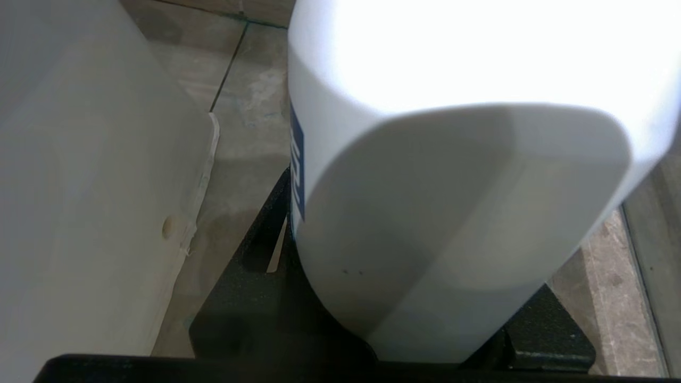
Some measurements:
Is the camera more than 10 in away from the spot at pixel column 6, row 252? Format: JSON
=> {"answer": false}
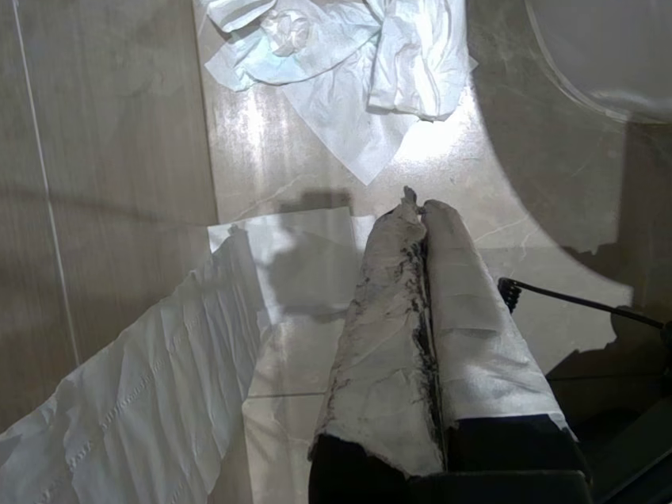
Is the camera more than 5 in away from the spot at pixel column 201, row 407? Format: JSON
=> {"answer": true}
